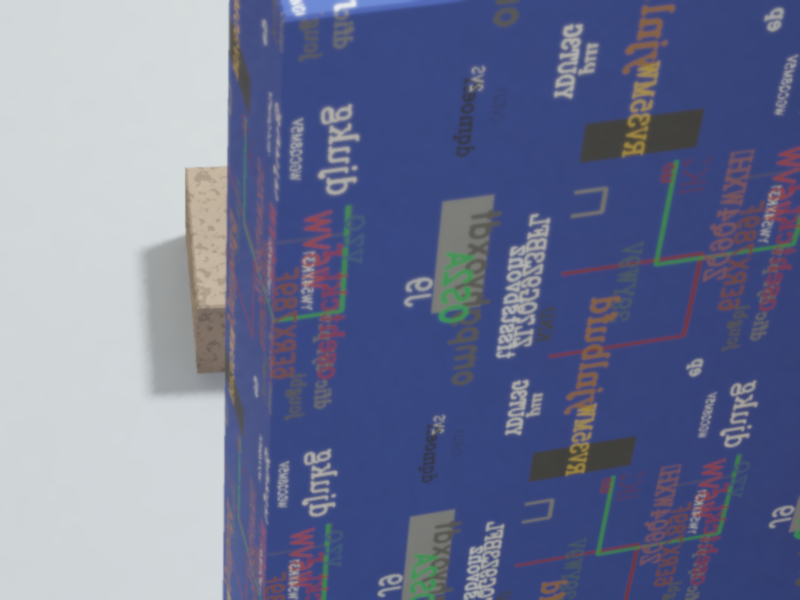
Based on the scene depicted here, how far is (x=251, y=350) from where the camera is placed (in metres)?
0.568

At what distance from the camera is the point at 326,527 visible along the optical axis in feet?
1.938

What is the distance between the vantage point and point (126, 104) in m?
0.880

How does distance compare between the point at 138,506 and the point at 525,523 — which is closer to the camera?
the point at 525,523

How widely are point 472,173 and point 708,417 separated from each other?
0.404 feet

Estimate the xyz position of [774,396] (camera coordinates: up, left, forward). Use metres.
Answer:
(-0.025, -0.097, 0.600)

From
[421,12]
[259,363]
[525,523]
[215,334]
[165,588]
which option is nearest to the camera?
[421,12]

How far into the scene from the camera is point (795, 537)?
25.59 inches

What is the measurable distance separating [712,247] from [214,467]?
25.7cm

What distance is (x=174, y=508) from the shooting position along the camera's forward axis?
746 mm

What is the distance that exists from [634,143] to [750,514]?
0.157 meters

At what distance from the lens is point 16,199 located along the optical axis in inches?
33.10

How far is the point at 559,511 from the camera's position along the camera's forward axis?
61.2 centimetres

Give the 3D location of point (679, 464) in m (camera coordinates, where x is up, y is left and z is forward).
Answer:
(-0.043, -0.074, 0.611)

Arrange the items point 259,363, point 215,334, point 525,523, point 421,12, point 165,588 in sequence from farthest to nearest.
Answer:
point 215,334, point 165,588, point 525,523, point 259,363, point 421,12

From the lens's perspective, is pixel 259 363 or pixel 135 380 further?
pixel 135 380

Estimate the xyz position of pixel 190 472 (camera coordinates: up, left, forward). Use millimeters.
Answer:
(-57, 69, 757)

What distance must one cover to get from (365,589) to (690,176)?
15.4 centimetres

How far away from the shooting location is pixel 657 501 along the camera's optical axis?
620 mm

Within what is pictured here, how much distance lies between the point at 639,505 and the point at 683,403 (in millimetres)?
40

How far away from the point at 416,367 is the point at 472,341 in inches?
0.59

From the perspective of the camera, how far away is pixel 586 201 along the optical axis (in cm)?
52.8
